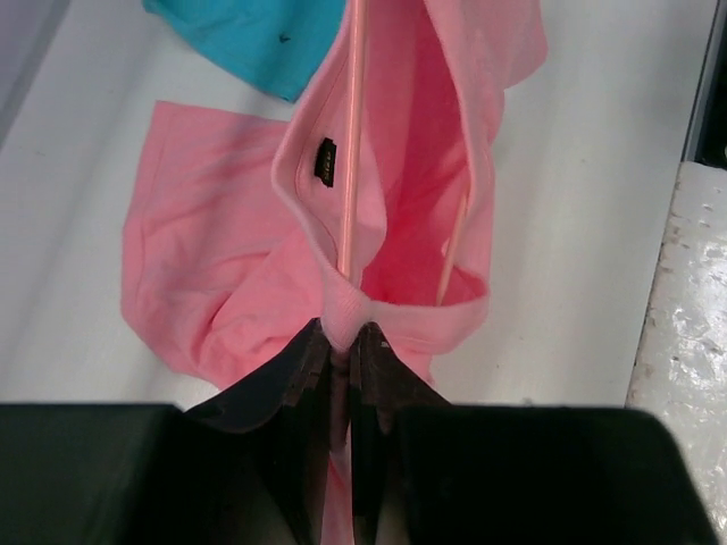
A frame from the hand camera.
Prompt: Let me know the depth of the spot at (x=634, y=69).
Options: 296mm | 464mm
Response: 464mm

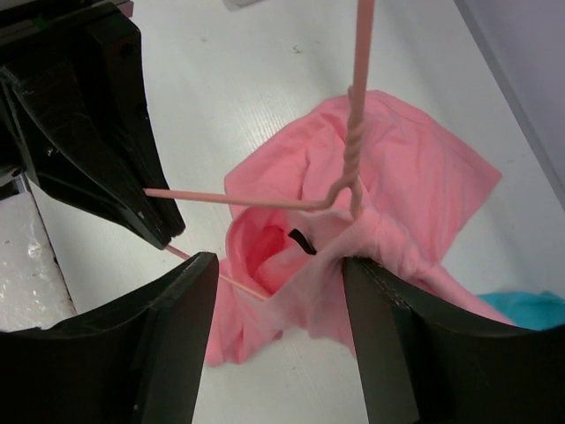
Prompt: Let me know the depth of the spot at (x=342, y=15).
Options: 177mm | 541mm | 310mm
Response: 541mm

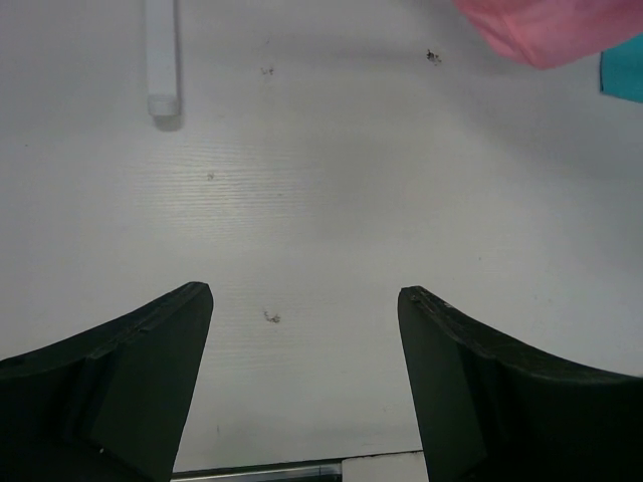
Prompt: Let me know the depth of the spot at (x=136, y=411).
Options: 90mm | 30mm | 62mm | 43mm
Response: 90mm

